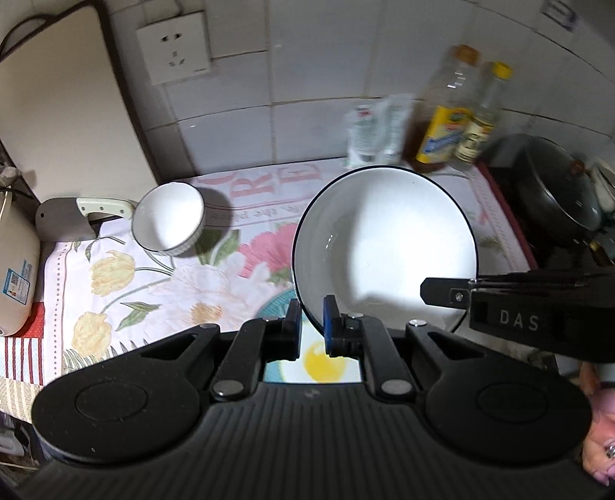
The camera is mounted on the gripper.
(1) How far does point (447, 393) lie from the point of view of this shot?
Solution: Approximately 5.4 centimetres.
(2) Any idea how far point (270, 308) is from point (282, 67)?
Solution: Approximately 32.2 centimetres.
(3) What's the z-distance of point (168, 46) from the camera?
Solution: Approximately 26.5 centimetres.
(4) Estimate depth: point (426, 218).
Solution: Approximately 18.1 centimetres.
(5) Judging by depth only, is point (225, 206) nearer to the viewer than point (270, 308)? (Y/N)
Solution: N.
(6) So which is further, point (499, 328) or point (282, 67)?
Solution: Point (282, 67).
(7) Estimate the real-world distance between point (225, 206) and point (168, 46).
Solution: Approximately 27.0 centimetres.
